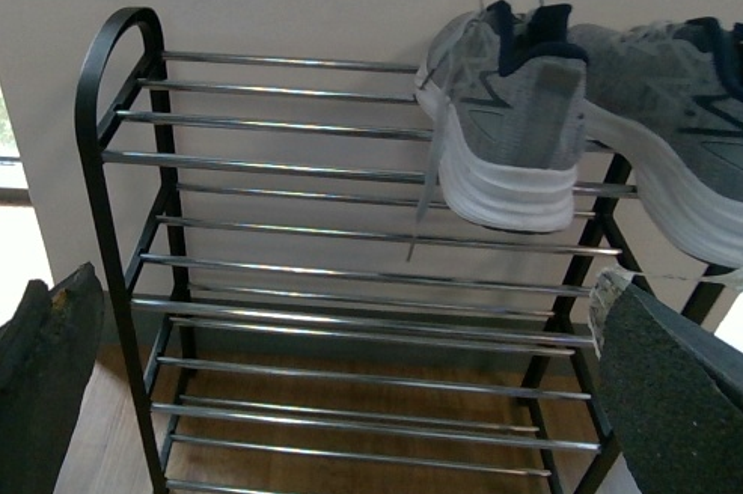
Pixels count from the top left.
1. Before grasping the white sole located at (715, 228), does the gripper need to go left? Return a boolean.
False
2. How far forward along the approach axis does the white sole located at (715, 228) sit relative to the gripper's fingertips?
Approximately 18.4 cm.
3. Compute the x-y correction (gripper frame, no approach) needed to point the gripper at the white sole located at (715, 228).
22.4 cm right; 12.4 cm down.
